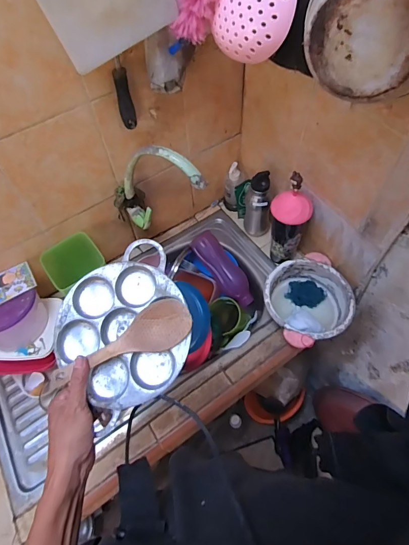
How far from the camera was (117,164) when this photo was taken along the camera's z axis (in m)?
0.724

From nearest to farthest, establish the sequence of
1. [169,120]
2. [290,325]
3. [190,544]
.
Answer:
[190,544], [169,120], [290,325]

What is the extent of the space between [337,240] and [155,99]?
0.508 m

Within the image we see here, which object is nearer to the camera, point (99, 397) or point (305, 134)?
point (99, 397)

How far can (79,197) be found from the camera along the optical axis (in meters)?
0.726

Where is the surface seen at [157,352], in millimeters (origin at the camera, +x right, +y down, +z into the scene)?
(-64, 104, 482)

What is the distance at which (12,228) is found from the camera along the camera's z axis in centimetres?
68.1

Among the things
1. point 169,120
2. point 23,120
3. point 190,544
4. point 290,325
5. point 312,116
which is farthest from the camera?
point 290,325

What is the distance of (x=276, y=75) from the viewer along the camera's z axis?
2.182ft

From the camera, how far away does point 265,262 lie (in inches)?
38.01

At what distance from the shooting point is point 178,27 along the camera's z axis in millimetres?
495

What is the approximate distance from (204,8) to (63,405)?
1.943 ft

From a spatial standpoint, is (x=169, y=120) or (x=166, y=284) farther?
(x=169, y=120)

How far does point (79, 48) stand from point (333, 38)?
0.348m

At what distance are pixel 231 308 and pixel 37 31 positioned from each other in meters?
0.775

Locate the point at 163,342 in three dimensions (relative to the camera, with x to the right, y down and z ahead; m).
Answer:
(-0.056, 0.090, 0.479)

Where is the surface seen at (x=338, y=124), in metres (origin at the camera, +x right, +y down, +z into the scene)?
(0.239, -0.267, 0.603)

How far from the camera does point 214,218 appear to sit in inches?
40.81

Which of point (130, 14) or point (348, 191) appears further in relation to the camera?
point (348, 191)

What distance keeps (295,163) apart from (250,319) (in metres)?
0.422

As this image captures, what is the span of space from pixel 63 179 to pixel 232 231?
1.676 ft

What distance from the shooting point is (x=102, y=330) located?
491 mm

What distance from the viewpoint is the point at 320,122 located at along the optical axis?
0.643 meters
